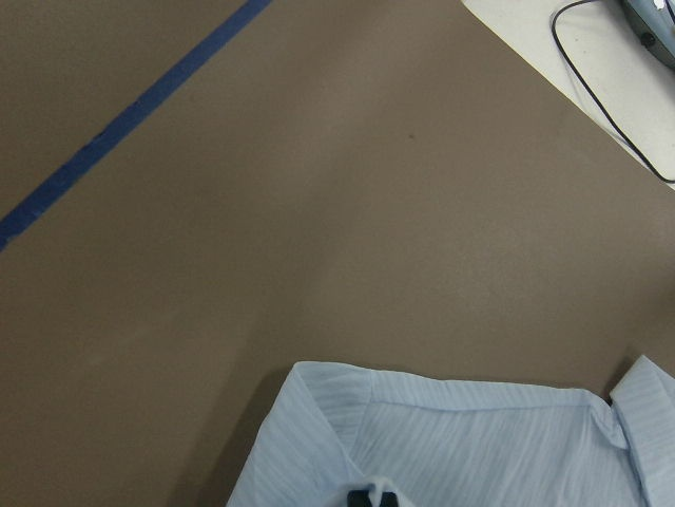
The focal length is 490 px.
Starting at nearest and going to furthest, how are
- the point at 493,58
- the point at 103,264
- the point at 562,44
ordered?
the point at 103,264
the point at 493,58
the point at 562,44

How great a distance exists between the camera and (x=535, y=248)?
0.310 meters

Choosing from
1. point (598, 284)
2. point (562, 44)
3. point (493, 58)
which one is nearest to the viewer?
point (598, 284)

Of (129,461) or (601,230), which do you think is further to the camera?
(601,230)

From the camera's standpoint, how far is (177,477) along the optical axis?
0.211 meters

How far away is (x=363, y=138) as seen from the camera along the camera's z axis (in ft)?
0.946

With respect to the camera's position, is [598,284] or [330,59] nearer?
[330,59]

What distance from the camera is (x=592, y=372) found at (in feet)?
0.986

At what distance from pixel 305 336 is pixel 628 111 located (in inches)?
19.18

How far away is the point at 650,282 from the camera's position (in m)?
0.336

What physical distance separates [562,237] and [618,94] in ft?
1.051

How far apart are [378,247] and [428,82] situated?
0.121 metres

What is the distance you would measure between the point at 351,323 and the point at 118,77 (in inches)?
6.82

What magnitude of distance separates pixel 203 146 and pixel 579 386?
257mm

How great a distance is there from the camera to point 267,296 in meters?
0.246

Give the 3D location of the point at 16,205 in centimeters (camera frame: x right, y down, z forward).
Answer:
(-14.4, -2.3, 21.8)

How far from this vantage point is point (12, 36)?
23.7 centimetres

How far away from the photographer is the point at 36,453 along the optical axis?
7.76 inches

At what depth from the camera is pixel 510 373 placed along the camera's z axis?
0.921 feet

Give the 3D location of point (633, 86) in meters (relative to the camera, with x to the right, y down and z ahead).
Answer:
(0.334, -0.193, 0.553)

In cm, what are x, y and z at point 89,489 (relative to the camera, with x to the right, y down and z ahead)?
(-10.2, 9.5, 20.0)

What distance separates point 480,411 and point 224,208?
0.175 metres
